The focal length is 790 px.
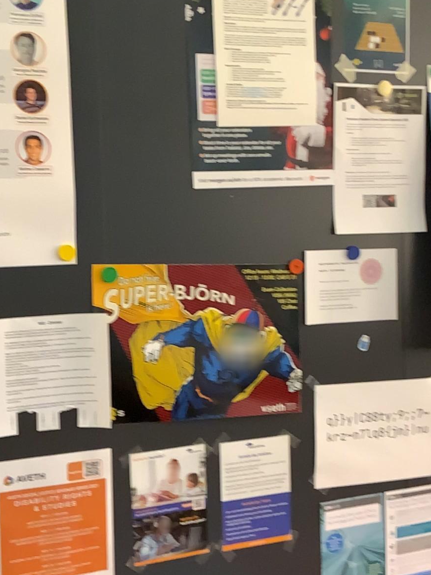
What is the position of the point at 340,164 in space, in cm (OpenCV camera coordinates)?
(25, -24, 157)

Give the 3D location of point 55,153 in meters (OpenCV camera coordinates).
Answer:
(-0.28, -0.23, 1.36)

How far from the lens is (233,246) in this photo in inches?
59.4

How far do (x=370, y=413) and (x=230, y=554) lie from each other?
402 millimetres

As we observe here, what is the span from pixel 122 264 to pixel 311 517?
2.12 feet

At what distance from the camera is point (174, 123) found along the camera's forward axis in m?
1.44

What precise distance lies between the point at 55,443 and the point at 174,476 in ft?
0.79

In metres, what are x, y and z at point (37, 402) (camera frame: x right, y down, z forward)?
(-0.31, 0.20, 1.38)

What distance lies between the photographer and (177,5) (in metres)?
1.43

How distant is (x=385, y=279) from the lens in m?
1.63

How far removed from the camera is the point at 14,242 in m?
1.35

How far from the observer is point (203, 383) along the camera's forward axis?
150cm

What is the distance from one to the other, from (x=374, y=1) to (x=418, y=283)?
22.7 inches

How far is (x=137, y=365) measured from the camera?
4.75 ft

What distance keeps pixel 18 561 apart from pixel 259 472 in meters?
0.48

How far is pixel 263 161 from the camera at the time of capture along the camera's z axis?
1.51 m

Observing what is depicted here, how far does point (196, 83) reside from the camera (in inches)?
57.2
